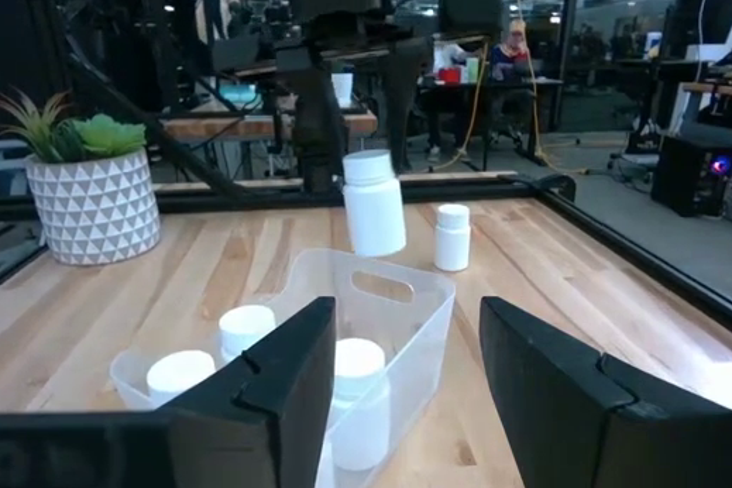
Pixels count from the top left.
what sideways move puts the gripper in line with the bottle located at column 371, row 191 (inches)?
0.5 to the left
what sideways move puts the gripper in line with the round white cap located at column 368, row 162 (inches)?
0.6 to the left
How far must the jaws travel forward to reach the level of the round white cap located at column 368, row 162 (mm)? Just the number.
208
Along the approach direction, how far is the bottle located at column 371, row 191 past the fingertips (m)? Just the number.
0.207
